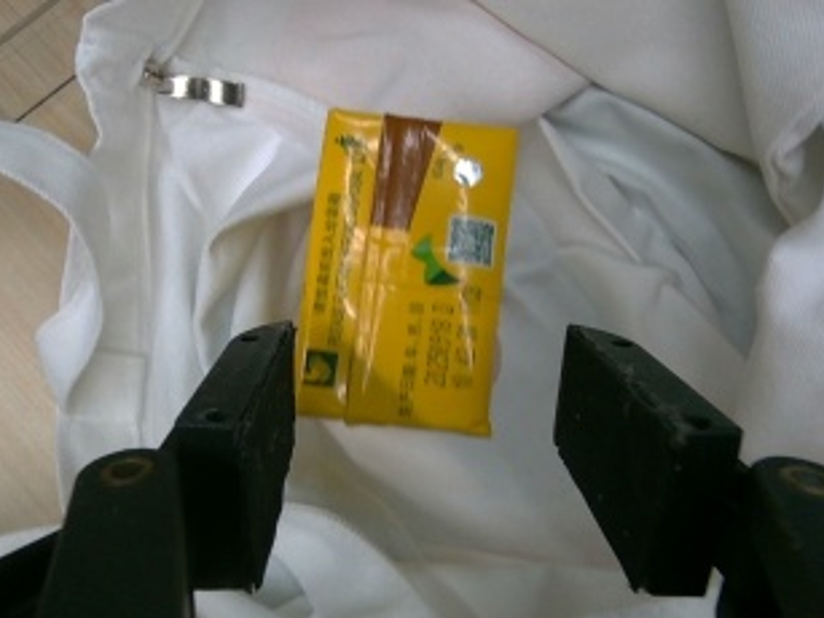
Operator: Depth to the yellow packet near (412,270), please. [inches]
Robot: The yellow packet near (412,270) sits about 4.5 in away.
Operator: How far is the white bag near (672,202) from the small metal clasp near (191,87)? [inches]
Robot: Best guess: 7.1 in.
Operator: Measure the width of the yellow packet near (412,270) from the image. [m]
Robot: 0.038 m or so.
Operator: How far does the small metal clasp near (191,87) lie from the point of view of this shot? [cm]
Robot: Close to 21.0 cm.
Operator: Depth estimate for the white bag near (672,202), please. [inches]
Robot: Maybe 8.4 in.
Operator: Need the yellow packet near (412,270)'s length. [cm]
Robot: Best guess, 6.1 cm.
